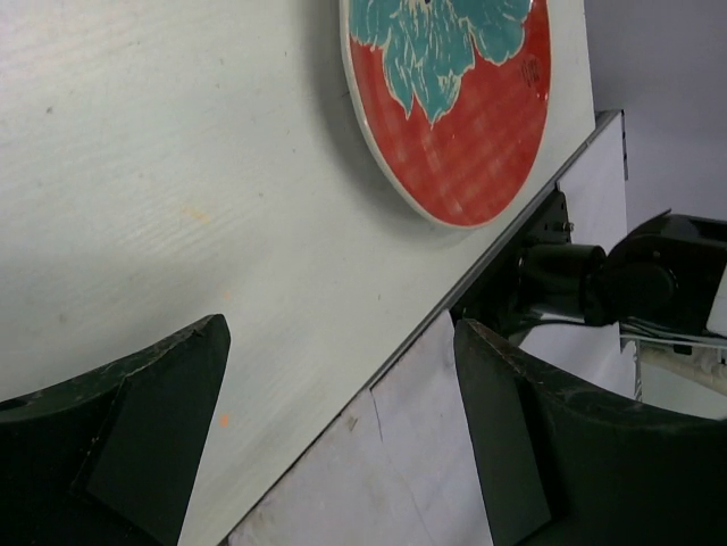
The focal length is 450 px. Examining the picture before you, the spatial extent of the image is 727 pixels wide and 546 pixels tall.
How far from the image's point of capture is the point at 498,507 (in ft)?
0.340

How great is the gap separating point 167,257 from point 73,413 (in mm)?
119

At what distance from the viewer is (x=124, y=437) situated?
0.085m

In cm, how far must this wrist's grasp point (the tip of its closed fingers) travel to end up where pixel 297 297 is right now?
8.5

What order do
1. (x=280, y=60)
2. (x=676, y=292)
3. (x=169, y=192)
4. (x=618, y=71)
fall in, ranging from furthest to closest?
1. (x=618, y=71)
2. (x=676, y=292)
3. (x=280, y=60)
4. (x=169, y=192)

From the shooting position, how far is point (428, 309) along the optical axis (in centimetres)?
31.2

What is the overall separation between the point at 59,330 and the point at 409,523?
0.280 m

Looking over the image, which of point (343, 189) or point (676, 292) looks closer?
point (343, 189)

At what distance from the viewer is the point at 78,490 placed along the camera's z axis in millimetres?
72

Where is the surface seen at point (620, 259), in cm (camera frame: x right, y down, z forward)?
(18.7, -1.2, 31.2)

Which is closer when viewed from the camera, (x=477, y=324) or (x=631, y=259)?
(x=477, y=324)

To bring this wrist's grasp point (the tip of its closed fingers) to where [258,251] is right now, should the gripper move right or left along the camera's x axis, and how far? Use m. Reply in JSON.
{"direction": "left", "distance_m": 0.040}

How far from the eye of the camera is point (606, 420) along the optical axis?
0.064 meters

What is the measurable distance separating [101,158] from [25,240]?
1.50 inches

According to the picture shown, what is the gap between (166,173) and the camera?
17.7 cm

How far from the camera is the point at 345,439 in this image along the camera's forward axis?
268 mm

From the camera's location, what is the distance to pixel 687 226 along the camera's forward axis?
307 millimetres

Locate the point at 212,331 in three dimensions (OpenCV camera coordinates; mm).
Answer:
(-43, 17, 136)

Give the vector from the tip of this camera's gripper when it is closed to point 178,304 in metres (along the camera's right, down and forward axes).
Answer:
(-0.069, -0.005, 0.038)

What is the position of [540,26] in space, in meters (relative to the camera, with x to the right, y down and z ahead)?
(0.138, -0.186, 0.328)

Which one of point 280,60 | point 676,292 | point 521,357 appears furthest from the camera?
point 676,292

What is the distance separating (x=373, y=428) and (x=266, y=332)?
0.358 ft

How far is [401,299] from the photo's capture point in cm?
29.0

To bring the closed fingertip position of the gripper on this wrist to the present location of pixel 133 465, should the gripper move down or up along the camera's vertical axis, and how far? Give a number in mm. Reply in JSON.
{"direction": "down", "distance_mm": 21}

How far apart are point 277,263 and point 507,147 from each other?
0.202 meters

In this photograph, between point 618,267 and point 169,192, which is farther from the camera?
point 618,267

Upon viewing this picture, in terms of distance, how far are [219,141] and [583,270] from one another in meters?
0.284
